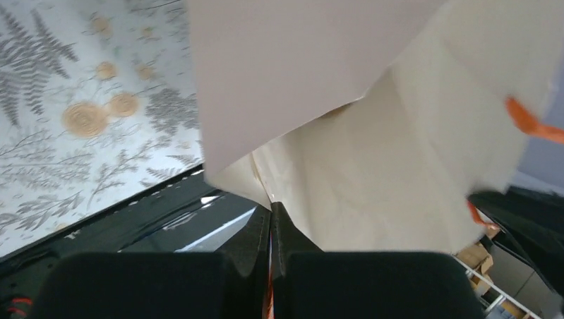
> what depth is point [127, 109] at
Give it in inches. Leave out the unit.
13.2
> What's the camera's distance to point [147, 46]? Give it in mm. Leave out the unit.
318
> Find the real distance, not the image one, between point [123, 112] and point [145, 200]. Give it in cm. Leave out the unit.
12.5
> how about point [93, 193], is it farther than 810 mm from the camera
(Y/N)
N
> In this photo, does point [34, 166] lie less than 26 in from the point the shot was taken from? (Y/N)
Y
